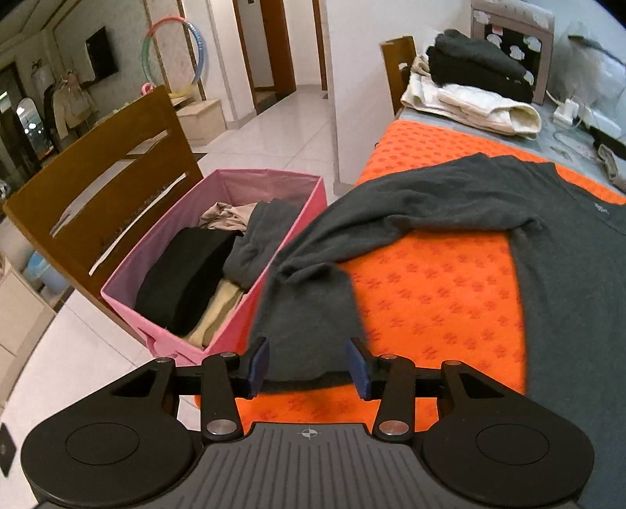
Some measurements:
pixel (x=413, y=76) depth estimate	49.6cm
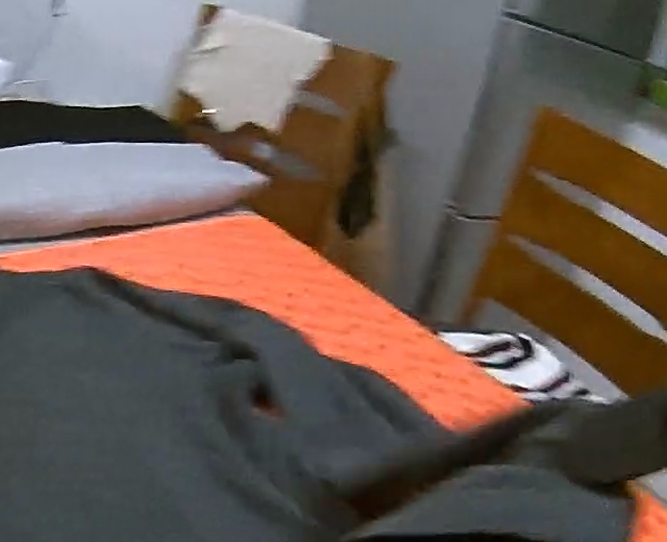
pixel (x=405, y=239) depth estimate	150.6cm
